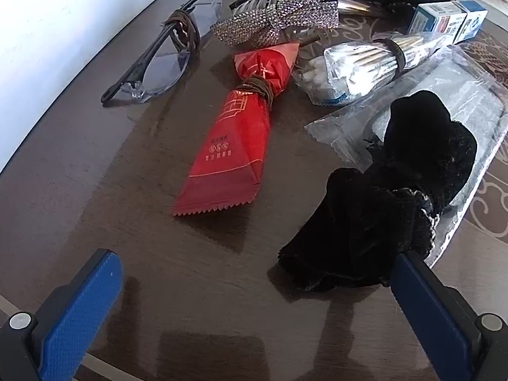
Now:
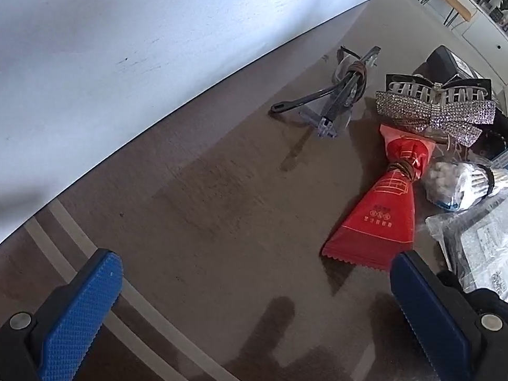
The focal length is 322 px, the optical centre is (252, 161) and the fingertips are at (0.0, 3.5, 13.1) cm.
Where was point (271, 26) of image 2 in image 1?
[74, 29]
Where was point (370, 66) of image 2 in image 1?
[216, 6]
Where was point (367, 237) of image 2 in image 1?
[210, 177]
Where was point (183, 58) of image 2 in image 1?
out of view
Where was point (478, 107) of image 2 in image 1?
out of view
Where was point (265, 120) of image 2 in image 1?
[101, 113]
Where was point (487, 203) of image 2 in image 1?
[408, 77]
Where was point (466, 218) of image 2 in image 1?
[378, 104]
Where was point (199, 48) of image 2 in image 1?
out of view
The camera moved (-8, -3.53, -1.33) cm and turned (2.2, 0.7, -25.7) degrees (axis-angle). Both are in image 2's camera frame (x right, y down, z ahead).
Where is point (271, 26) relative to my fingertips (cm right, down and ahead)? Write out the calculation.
In image 1: (74, 29)
Lens distortion: too large to triangulate
Estimated depth ≈ 18.1 cm
Right of the camera ≈ 1.1 cm
Down from the camera ≈ -8.0 cm
From the fingertips = (right, down, depth) − fingertips = (1.1, -8.0, 18.1) − (0.0, 3.5, 13.1) = (1.1, -11.5, 5.0) cm
Between the fingers? no
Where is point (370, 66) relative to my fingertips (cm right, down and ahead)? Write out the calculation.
In image 1: (216, 6)
Lens distortion: too large to triangulate
Estimated depth ≈ 24.6 cm
Right of the camera ≈ 9.8 cm
Down from the camera ≈ -7.9 cm
From the fingertips = (right, down, depth) − fingertips = (9.8, -7.9, 24.6) − (0.0, 3.5, 13.1) = (9.8, -11.4, 11.5) cm
Between the fingers? no
